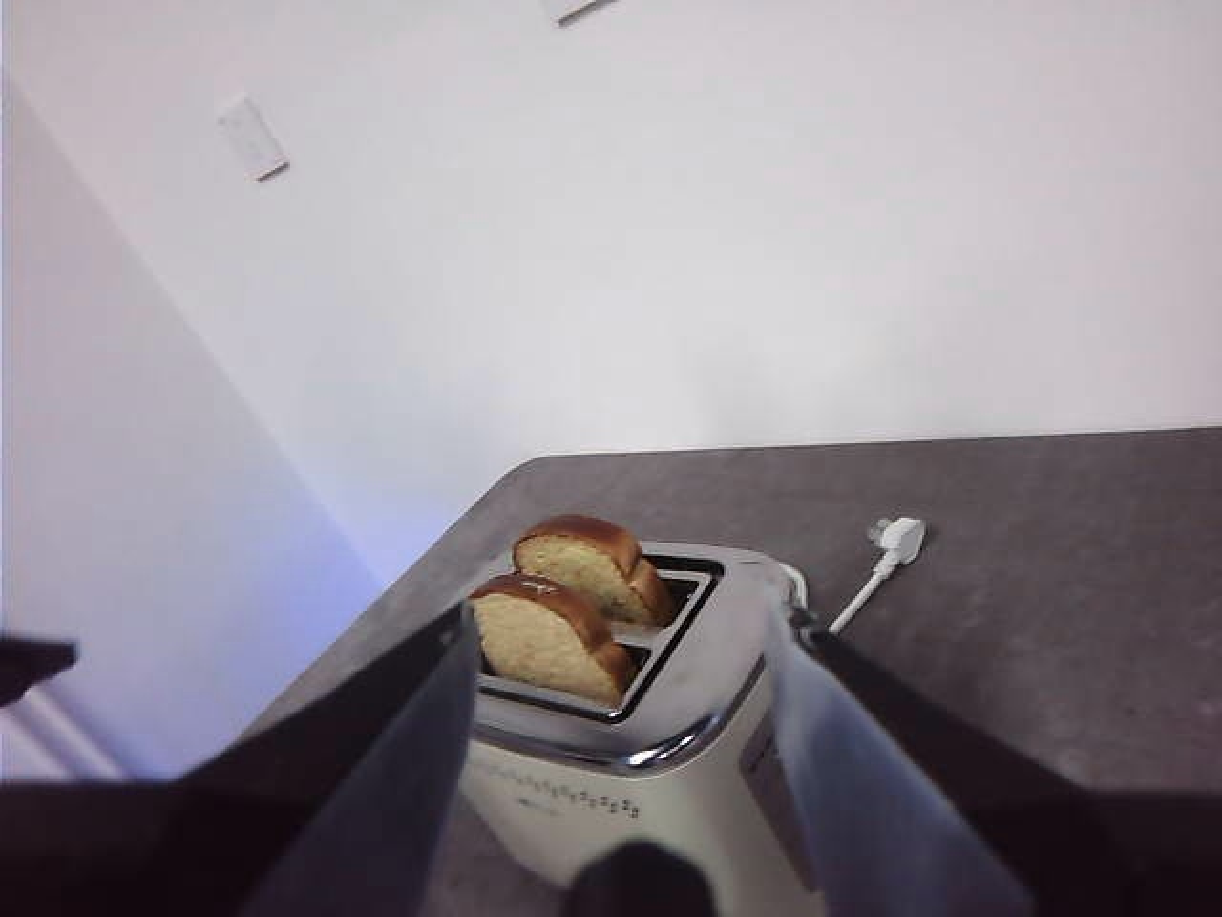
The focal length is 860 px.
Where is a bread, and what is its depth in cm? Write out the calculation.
Pixel: (583, 553)
Endpoints: (532, 529), (673, 602)
Size in pixels = √((673 - 532)² + (602 - 529)²) = 159 px
Physical size ≈ 9.9 cm
Distance = focal length × physical size / size in pixels = 860 × 9.9 / 159 = 53.5 cm
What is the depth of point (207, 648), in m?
1.400
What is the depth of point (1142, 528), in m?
0.632
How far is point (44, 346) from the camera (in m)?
1.244
